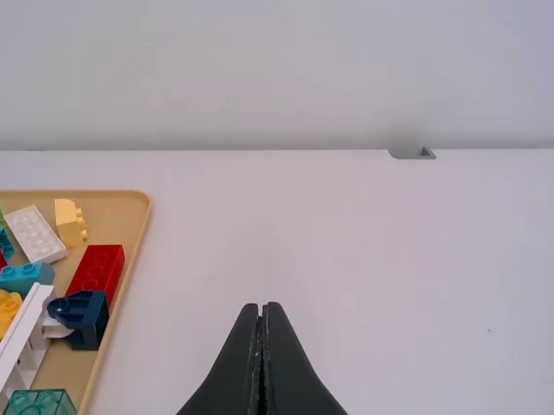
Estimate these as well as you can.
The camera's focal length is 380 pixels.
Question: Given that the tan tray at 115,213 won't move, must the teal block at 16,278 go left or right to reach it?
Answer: Right.

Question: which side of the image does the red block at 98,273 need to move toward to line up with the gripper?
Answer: Right.

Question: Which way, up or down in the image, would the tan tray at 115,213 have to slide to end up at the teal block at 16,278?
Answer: Down.

